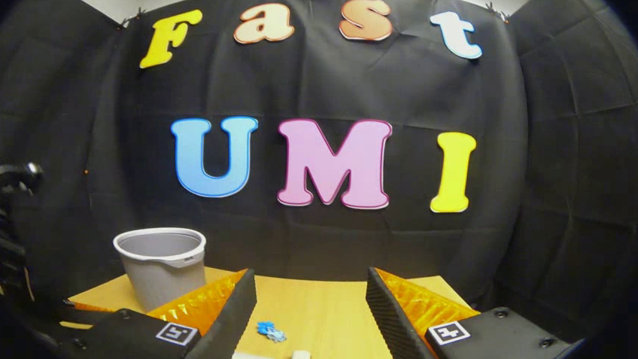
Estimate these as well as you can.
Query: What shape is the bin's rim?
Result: round
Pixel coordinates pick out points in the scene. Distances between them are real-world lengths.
Query: The point at (350, 103) and the point at (110, 80): distance? No need to be exact.
Result: Approximately 116 centimeters.
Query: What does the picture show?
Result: A gripper's two fingers reach over a wooden table with a grey bin and small scraps on it, in front of a black cloth with colourful letters spelling "Fast UMI".
Query: If you measured straight from the bin at pixel (160, 263) to the point at (413, 237) with a ruler, what would you get? No need to be exact.
Result: Somewhere around 79 centimeters.
Query: How far back from the lens is the point at (413, 237)? No need to be exact.
Result: The depth is 81 centimeters.
Query: Which is closer to where the photo was taken from, the bin at pixel (160, 263) or the point at (110, 80)?
Result: The bin at pixel (160, 263) sits closer.
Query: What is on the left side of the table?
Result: a grey bin
